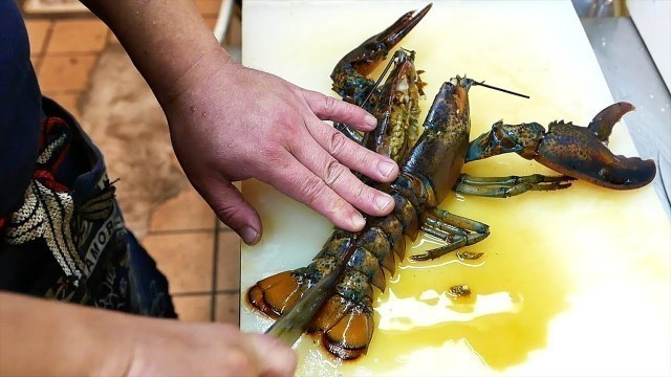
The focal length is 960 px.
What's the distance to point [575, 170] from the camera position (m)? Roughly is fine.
That's 0.76 meters.
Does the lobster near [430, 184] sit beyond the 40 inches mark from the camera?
no
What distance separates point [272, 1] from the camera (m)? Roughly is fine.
0.91 meters or so.
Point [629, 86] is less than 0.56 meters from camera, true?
no
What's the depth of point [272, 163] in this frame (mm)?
706 millimeters from the camera.
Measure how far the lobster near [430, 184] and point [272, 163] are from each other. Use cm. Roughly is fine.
About 13 centimeters, straight-line.
